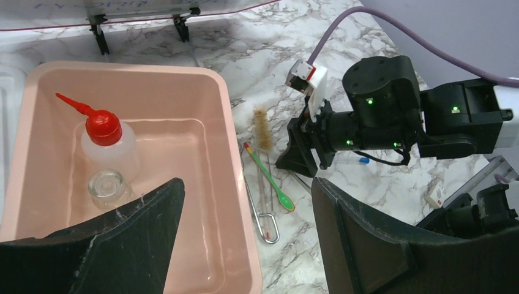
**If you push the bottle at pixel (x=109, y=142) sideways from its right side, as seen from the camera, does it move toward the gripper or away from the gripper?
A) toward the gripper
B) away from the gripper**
B) away from the gripper

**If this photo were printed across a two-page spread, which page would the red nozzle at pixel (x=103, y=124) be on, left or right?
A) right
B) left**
B) left

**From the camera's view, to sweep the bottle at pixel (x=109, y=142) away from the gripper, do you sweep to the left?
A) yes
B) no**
A) yes

